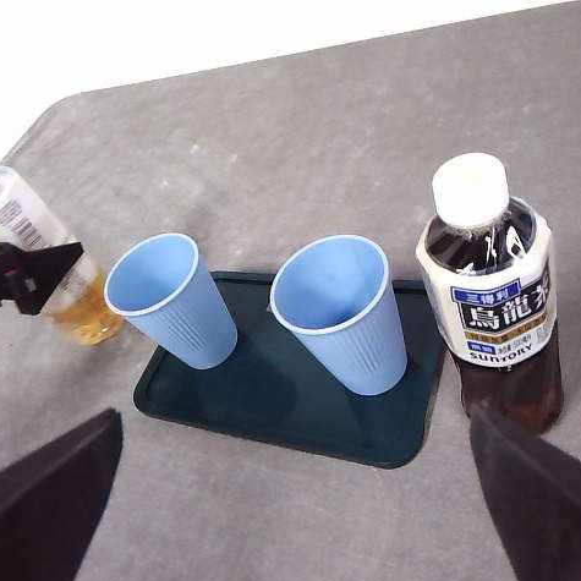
If something were placed exactly halfway between the bottle at pixel column 486, row 256 and the blue cup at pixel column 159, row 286, would it appear to the left of the bottle at pixel column 486, row 256?
A. yes
B. no
Answer:
A
Which way, left or right in the image, would the bottle at pixel column 486, row 256 be shoved if the blue cup were pushed straight into it?
A. right
B. left
Answer:
A
First claim: the blue cup is nearer the camera than the bottle at pixel column 486, row 256. Second claim: the bottle at pixel column 486, row 256 is nearer the camera than the blue cup. Which is false, the first claim or the second claim?
A. the second claim
B. the first claim
Answer:
B
Using a camera frame where z increases straight out from the lens, is the z value of the blue cup larger than that of the bottle at pixel column 486, row 256?
A. no
B. yes
Answer:
B
